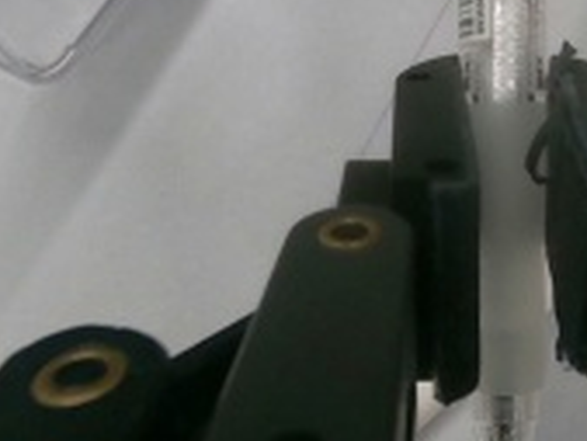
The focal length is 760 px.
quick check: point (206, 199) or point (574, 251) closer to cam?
Point (574, 251) sits closer.
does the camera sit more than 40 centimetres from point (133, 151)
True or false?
False
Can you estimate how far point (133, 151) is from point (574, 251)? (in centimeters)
I'd say 14.1 centimetres.
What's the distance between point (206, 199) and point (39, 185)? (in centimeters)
I'd say 4.3 centimetres.
